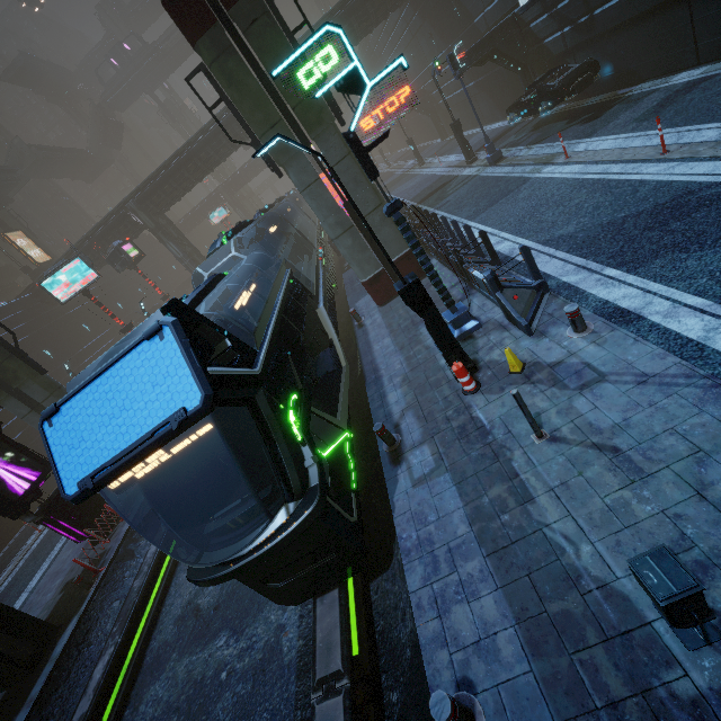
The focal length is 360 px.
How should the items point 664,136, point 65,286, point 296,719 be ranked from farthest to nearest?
point 65,286
point 664,136
point 296,719

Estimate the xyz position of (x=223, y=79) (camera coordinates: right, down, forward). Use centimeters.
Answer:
(-377, -775, 994)

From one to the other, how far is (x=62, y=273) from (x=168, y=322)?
21.4 metres

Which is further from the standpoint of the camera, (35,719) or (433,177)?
(433,177)

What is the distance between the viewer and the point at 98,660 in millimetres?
8727

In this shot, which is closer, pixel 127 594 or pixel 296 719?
pixel 296 719

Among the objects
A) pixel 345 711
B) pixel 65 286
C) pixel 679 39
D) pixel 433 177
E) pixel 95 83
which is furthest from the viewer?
pixel 95 83

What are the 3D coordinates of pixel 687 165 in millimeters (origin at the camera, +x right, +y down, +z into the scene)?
(7830, -4676, 8625)

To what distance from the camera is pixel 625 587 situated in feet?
12.4

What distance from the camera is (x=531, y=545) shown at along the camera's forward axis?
4.61m

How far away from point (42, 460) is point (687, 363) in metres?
18.0

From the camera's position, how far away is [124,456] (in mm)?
4430

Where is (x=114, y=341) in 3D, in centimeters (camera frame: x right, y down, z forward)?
(-2529, -191, 3703)

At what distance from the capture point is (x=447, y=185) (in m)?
21.4

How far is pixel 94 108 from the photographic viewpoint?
175 ft

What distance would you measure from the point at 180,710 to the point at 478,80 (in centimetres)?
3407

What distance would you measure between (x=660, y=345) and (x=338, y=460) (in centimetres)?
572

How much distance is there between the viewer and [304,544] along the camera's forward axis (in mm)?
5562

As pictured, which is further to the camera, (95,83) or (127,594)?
(95,83)

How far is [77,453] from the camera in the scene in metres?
4.67

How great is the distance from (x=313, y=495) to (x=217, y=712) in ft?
17.5

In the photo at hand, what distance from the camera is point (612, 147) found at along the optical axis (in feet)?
38.9

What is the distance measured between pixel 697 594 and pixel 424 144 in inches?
1944
